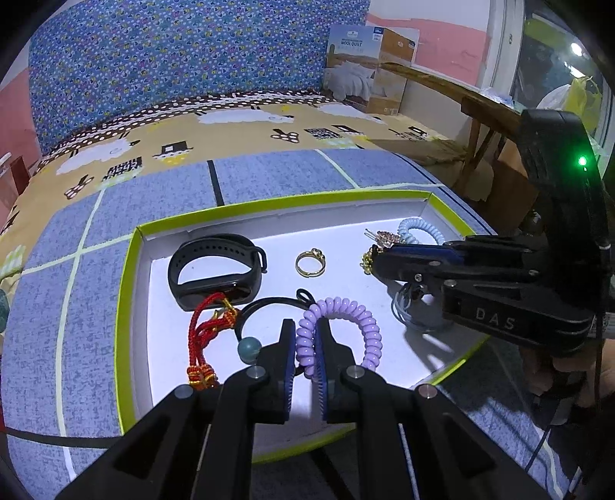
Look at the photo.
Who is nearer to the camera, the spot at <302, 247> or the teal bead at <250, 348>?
Checking the spot at <302, 247> against the teal bead at <250, 348>, the one with less depth is the teal bead at <250, 348>.
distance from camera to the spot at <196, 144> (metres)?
The spot at <196, 144> has a depth from the camera of 0.497 m.
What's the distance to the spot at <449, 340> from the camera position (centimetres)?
The estimated depth of the spot at <449, 340> from the camera is 14.0 cm.
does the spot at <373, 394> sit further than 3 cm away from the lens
Yes.
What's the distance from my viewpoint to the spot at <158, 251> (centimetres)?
The camera sees the spot at <158, 251> at a depth of 15.1 cm.
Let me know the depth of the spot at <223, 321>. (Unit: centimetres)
The spot at <223, 321> has a depth from the camera of 12.7 cm.
